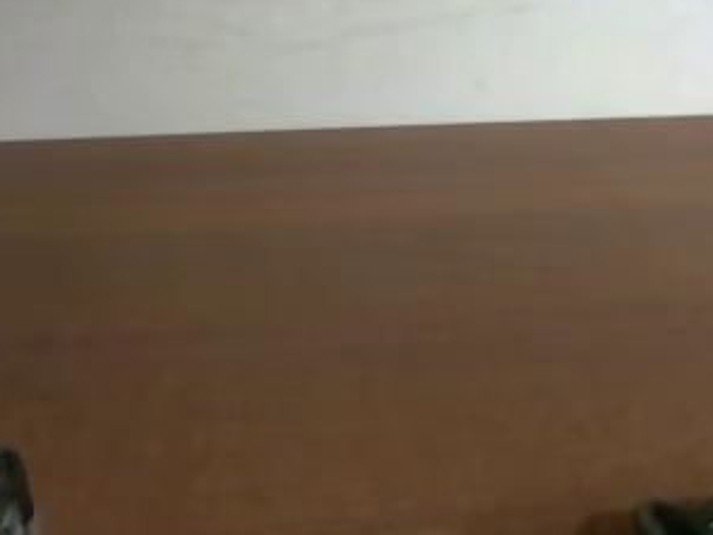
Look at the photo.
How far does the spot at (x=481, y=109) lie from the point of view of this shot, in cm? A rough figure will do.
Roughly 62 cm.
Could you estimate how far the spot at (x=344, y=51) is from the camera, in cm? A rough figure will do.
About 59 cm from the camera.
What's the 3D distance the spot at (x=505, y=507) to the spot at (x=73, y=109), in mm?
About 457 mm apart.
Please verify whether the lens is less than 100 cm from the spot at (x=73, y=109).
yes
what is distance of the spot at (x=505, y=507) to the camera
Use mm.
Depth: 308 mm.
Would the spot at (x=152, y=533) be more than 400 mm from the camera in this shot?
no
